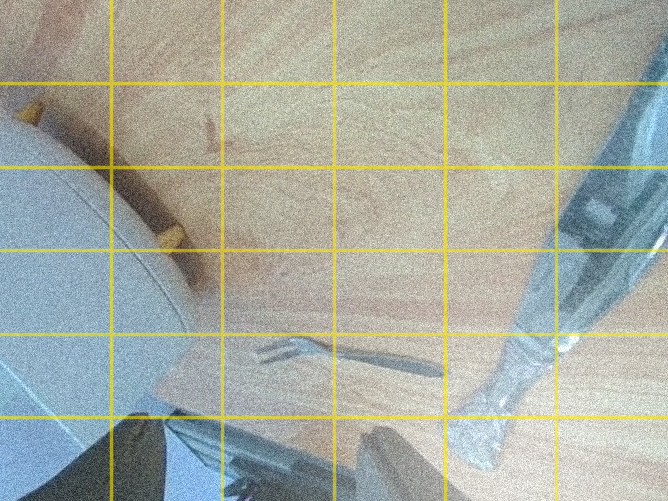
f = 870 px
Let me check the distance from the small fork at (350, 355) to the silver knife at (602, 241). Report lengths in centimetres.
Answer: 18.0 centimeters
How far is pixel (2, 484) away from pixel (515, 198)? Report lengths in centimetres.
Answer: 80.2 centimeters
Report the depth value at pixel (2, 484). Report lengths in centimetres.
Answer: 85.3 centimeters
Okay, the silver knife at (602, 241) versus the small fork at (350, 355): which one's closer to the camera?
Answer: The silver knife
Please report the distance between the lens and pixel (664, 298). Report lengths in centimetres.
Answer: 18.5 centimeters
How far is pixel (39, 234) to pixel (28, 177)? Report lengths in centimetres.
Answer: 2.3 centimeters
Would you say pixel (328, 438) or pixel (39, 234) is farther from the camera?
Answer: Pixel (328, 438)
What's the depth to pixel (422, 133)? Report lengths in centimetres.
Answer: 20.2 centimeters
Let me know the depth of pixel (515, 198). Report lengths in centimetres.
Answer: 19.6 centimeters
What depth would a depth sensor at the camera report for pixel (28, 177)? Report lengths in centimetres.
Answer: 34.7 centimeters
